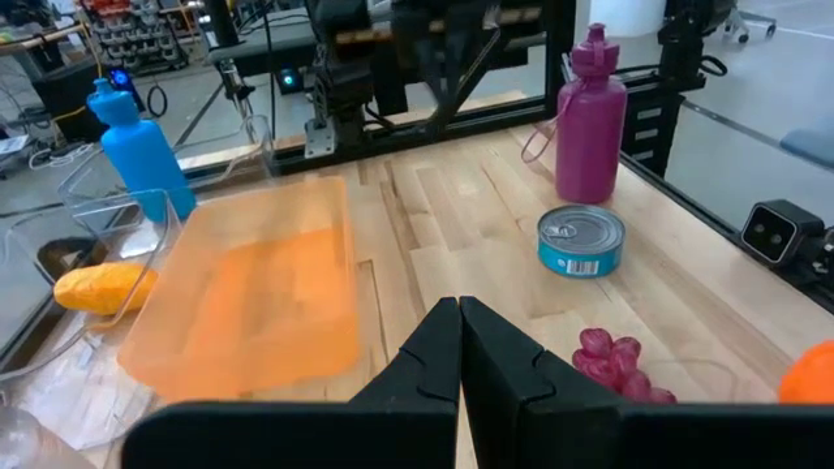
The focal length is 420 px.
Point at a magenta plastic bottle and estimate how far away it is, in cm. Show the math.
Location: (592, 119)
Edges: (561, 111), (622, 116)
Size in the image = √((622 − 561)² + (116 − 111)²) = 61 px
Real size ≈ 6.4 cm
Distance from the camera = focal length × real size ÷ size in the image = 420 × 6.4 ÷ 61 = 44.1 cm
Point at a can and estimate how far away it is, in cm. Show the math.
Location: (580, 228)
Edges: (538, 241), (622, 241)
Size in the image = 622 − 538 = 84 px
Real size ≈ 7.8 cm
Distance from the camera = focal length × real size ÷ size in the image = 420 × 7.8 ÷ 84 = 39.0 cm
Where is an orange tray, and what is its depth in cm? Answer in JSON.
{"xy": [256, 272], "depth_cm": 49.8}
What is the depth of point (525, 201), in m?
0.541
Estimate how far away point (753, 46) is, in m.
3.467
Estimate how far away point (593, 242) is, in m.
0.409
